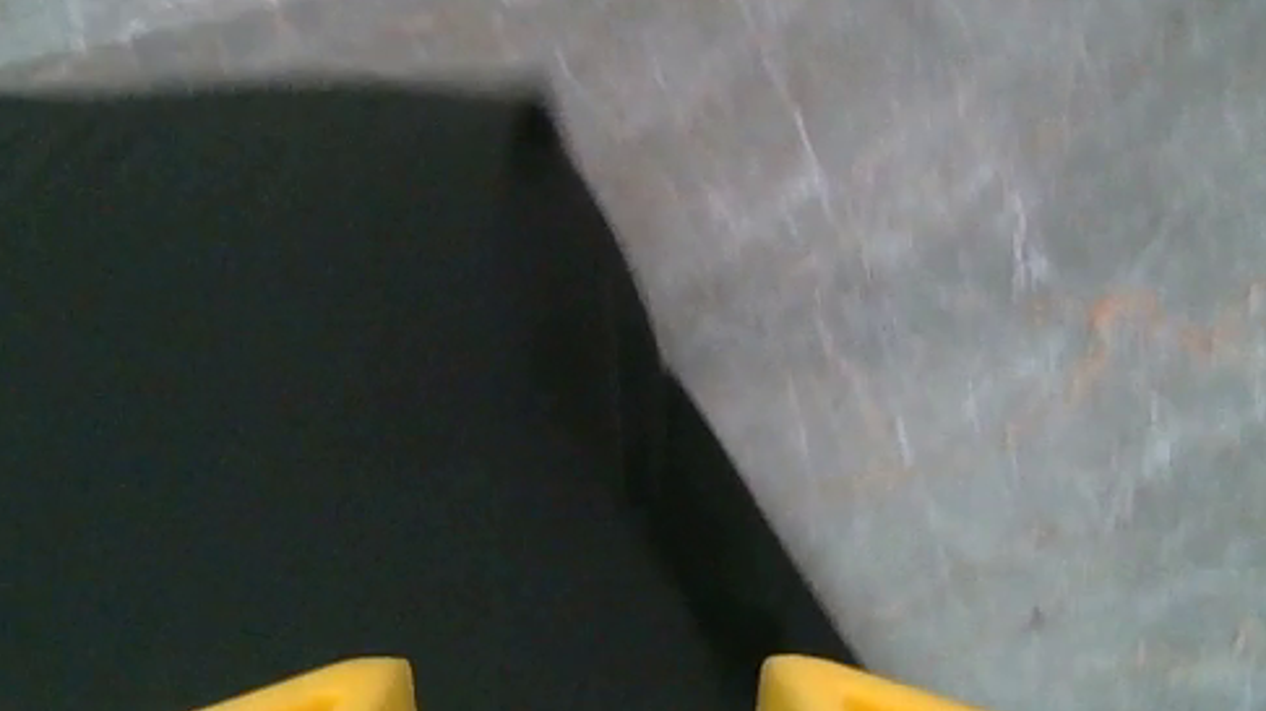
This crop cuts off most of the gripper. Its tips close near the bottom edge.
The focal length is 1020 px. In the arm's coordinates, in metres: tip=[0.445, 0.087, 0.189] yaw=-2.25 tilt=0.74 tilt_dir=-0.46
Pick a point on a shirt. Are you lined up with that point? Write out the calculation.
Shirt: pixel (181, 384)
Going straight down, the gripper lands at: (707, 646)
Gap right in the image ≈ -0.127 m
Gap up in the image ≈ 0.062 m
Image right, in the arm's axes = (cos(yaw), sin(yaw)) = (cos(-2.25), sin(-2.25)) = (-0.628, -0.778)
Image up, in the arm's axes = (-sin(yaw), cos(yaw)) = (0.778, -0.628)
Move = gap right × image right + gap up × image up = -0.127 × (-0.628, -0.778) + 0.062 × (0.778, -0.628) = (0.128, 0.060) m
New position = tip + move = (0.445, 0.087) + (0.128, 0.060) = (0.573, 0.147) m
Length of the move = √(0.128² + 0.060²) = 0.141 m
Lined up (within 0.02 m)? 0.141 ≥ 0.02, so no
